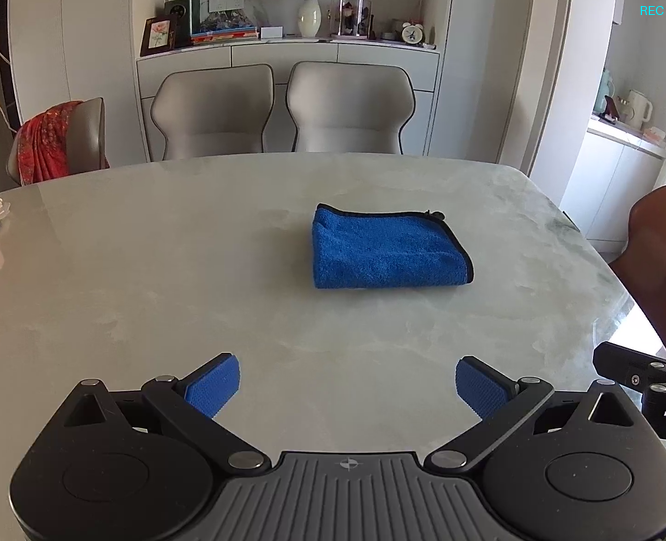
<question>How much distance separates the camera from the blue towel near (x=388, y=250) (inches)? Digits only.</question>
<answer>17.0</answer>
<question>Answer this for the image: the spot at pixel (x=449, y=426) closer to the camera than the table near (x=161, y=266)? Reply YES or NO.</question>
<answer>YES</answer>
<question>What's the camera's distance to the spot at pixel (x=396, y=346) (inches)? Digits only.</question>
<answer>13.8</answer>
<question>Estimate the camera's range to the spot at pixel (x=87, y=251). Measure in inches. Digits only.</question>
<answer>17.7</answer>
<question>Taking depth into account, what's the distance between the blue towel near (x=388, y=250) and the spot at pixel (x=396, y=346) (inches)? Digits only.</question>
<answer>5.2</answer>
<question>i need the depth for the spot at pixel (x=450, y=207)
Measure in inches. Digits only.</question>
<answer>22.6</answer>
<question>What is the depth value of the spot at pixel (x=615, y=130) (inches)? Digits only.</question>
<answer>50.7</answer>
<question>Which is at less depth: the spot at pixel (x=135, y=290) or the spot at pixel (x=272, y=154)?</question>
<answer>spot at pixel (x=135, y=290)</answer>
